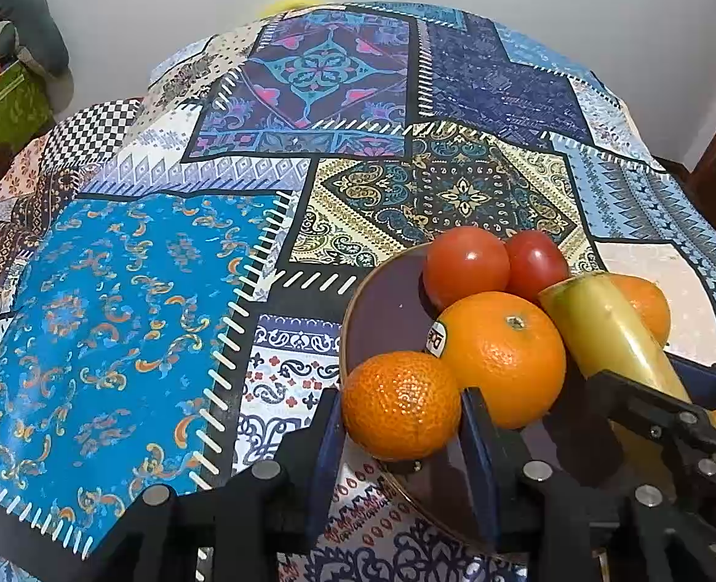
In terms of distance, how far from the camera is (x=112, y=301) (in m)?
0.197

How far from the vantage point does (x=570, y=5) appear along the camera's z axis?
3.072 ft

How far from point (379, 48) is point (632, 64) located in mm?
1549

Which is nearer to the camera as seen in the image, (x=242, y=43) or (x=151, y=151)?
(x=151, y=151)

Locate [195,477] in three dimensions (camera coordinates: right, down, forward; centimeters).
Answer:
(-7.4, 8.0, 14.1)

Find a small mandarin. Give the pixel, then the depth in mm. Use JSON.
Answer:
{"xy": [399, 405], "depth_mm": 99}

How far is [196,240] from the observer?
0.786ft

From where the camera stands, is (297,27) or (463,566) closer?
(463,566)

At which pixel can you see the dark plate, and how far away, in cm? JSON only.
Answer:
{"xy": [377, 311], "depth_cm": 18.3}

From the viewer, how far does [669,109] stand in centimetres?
127.1

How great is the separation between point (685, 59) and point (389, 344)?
6.751ft

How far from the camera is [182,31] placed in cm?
94.2

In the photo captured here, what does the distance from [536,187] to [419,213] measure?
12.4cm

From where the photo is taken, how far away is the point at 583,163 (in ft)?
1.062

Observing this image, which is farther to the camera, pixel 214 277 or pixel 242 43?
pixel 242 43

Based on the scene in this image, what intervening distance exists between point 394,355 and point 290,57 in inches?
15.18

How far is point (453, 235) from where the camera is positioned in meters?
0.188

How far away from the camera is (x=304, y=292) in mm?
204

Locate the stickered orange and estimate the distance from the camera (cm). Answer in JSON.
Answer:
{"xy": [504, 358], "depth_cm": 13.7}

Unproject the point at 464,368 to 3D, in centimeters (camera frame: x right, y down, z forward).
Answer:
(4.0, 3.0, 13.9)
